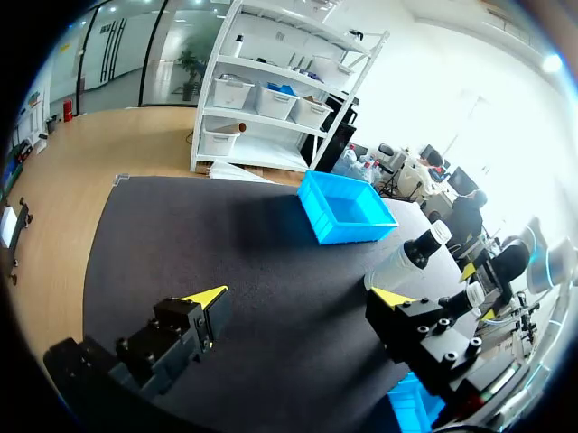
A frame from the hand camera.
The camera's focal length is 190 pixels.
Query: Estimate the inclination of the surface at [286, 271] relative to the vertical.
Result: Around 90 degrees.
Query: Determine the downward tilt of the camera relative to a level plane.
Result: Around 42 degrees.
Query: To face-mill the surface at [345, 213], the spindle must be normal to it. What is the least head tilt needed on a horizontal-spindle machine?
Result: Around 90 degrees.
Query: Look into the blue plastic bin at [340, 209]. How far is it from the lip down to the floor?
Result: Around 6.7cm.
